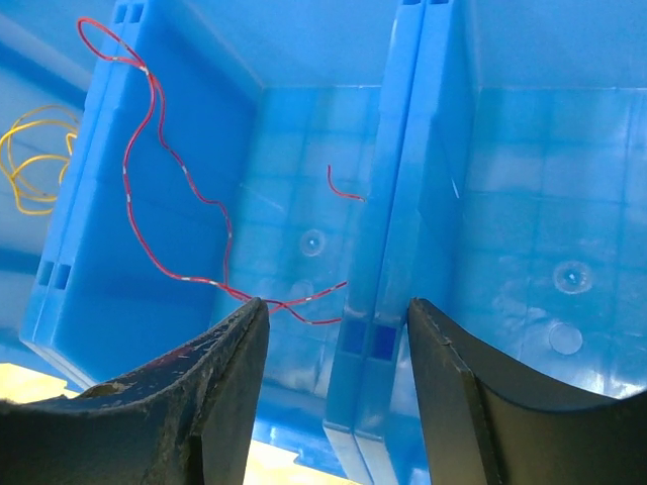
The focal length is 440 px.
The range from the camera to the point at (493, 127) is 25.2 cm.
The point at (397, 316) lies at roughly 15.2 cm from the camera.
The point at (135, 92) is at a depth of 22.5 cm.
